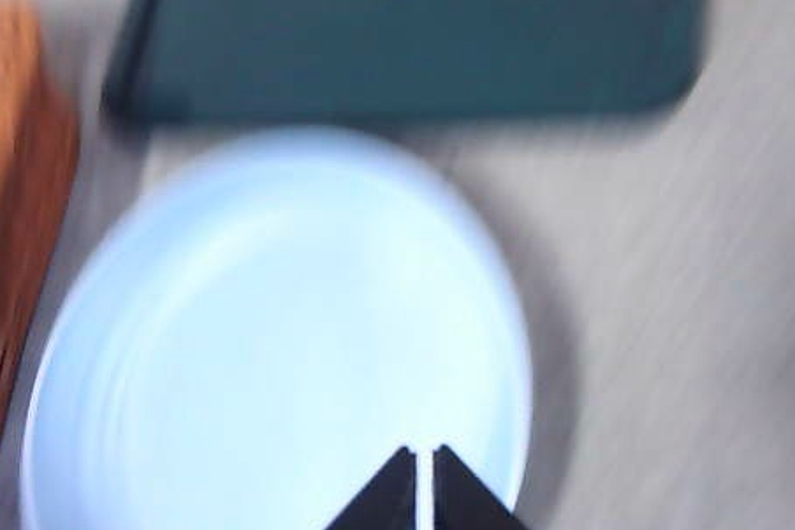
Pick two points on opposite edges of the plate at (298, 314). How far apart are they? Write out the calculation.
Real size ~ 19.4 cm
Opposite edges: (22, 490), (501, 261)
Apparent size = sqrt((501 - 22)**2 + (490 - 261)**2) = 531 px
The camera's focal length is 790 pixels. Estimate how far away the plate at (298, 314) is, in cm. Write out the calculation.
Depth = focal length * real size / apparent size = 790 * 19.4 / 531 = 28.9 cm
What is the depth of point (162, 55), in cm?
36.4
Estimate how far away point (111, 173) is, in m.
0.363
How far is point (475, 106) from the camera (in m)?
0.284
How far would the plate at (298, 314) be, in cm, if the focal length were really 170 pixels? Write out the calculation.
Depth = focal length * real size / apparent size = 170 * 19.4 / 531 = 6.2 cm
